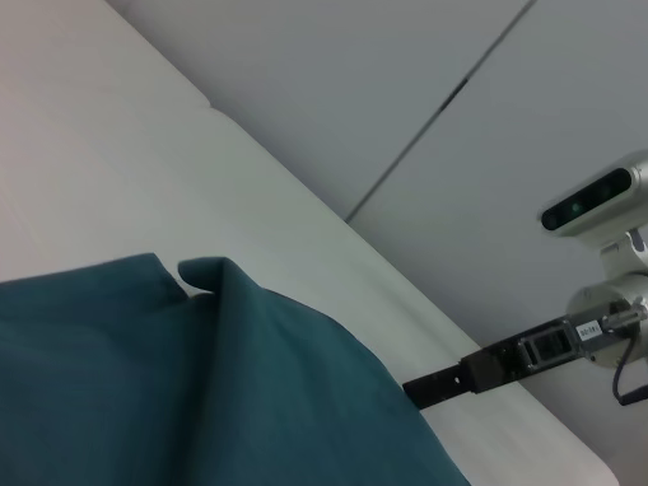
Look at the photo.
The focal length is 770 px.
I need to know: is the surface at [65, 65] over 0.3 m from the camera? Reply YES or NO. -> YES
Order the surface at [192, 314] and the surface at [493, 115] by distance to the camera: which is closest? -> surface at [192, 314]
How far away does the surface at [238, 84] sit from the point where this was shot? (in metres) Digits only. -> 0.920
Tell me the distance between the surface at [493, 115] and the surface at [560, 106]. (in metres) Digits only. -> 0.068
